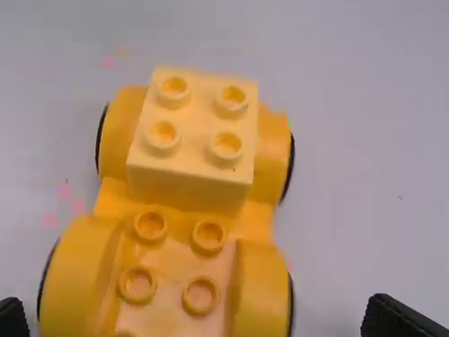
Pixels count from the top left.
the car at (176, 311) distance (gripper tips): 1.2 centimeters
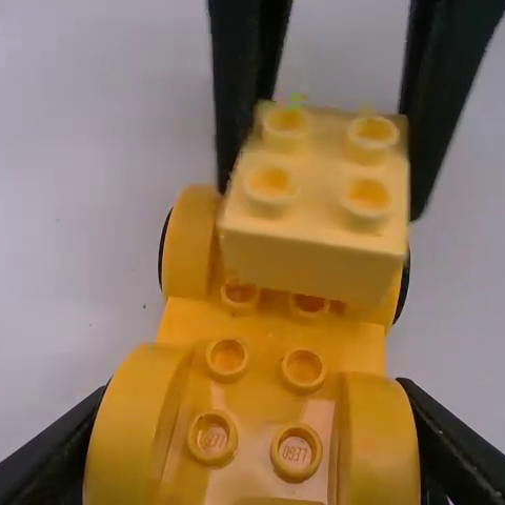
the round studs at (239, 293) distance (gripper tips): 2.6 centimeters
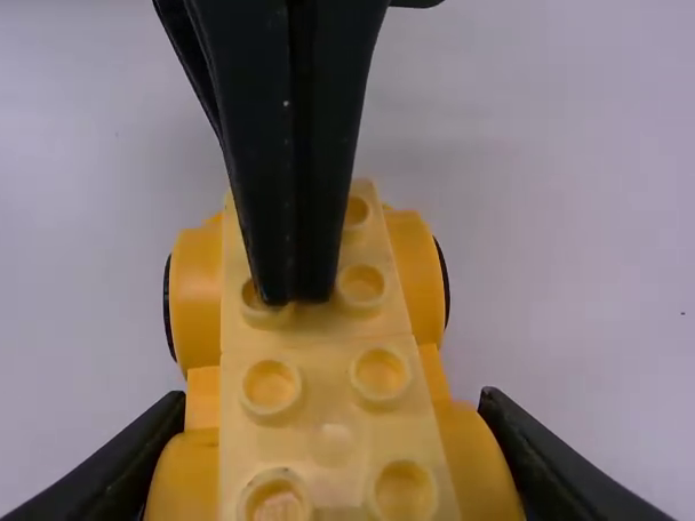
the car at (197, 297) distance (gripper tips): 3.8 centimeters
